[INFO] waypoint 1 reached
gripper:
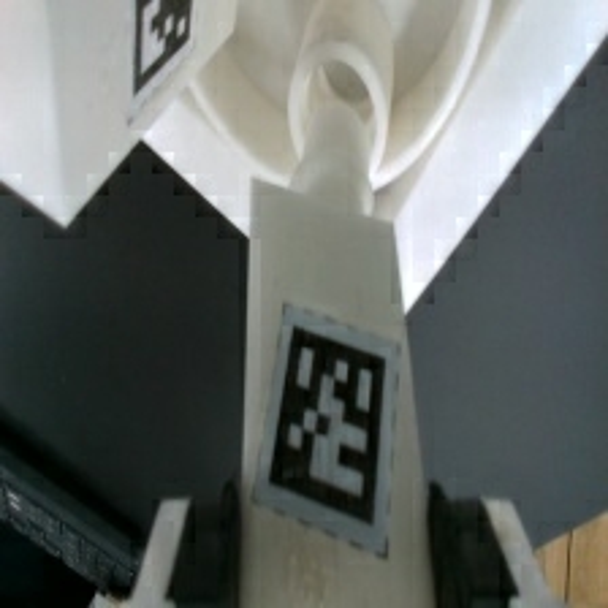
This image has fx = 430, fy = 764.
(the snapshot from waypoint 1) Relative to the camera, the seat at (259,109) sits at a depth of 163 mm.
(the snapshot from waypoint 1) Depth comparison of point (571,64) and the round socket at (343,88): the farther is the round socket at (343,88).
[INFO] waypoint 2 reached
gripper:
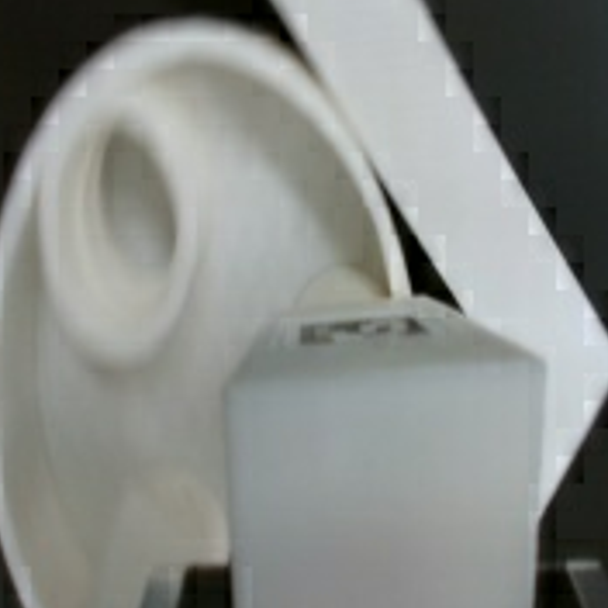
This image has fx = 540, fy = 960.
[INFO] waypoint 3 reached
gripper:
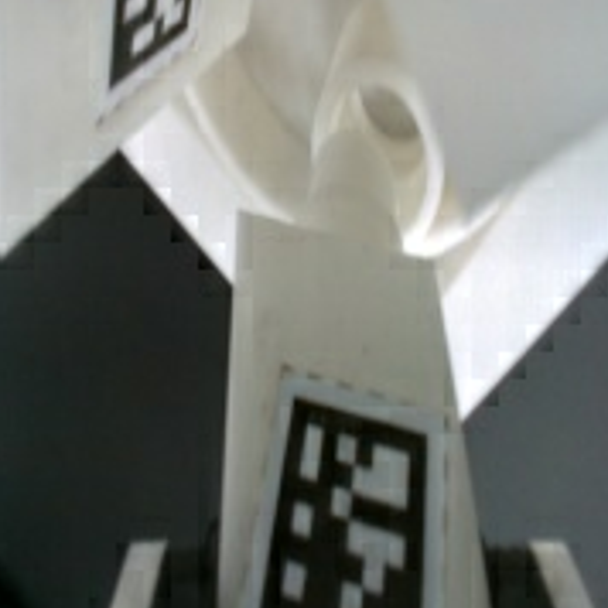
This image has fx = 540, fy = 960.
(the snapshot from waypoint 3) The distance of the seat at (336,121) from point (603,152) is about 61 mm.
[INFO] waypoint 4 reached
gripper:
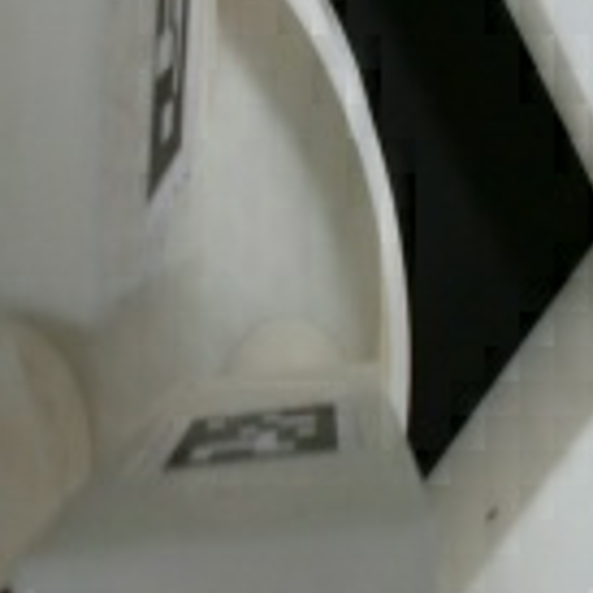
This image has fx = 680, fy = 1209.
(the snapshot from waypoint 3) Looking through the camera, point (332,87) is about 135 mm away.
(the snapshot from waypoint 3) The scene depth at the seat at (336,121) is 137 mm.
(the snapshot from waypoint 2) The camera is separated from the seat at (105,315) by 139 mm.
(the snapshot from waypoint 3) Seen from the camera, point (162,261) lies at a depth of 217 mm.
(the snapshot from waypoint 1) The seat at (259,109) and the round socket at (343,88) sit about 32 mm from each other.
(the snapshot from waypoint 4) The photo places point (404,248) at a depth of 145 mm.
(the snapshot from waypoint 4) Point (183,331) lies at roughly 140 mm from the camera.
